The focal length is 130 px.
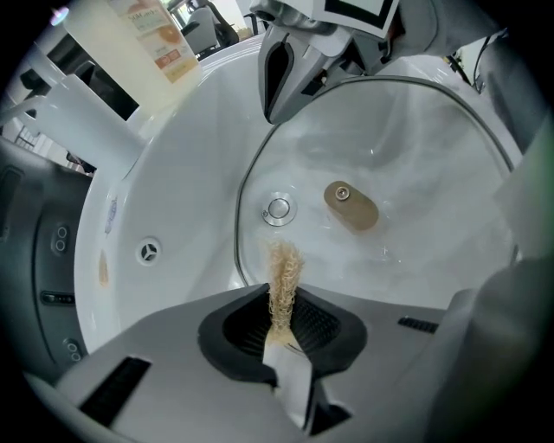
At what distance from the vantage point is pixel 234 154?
19.8 centimetres

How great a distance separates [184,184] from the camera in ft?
0.423

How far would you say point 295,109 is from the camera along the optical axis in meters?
0.116

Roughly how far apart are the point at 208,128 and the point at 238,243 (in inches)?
6.91

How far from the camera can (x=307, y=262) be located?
0.176m

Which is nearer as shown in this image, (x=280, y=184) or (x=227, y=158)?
(x=227, y=158)

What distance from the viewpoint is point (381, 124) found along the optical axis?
0.494ft

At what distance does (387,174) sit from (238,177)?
238 mm

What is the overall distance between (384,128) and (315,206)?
179 millimetres

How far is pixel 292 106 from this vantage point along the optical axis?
0.111 meters

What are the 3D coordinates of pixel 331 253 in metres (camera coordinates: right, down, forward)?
(0.077, 0.046, 0.172)

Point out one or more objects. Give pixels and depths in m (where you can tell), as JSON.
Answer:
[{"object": "tan fibre scrubber", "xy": [283, 264]}, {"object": "drain", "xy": [278, 210], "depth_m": 0.211}]

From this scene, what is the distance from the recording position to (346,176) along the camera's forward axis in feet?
0.606

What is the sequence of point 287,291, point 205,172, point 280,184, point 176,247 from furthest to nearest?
point 280,184
point 205,172
point 176,247
point 287,291

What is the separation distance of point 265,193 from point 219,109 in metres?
0.157

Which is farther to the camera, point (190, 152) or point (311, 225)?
point (311, 225)

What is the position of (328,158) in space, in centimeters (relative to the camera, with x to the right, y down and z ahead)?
(8.6, -10.3, 19.8)

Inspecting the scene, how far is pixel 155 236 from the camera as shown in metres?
0.101
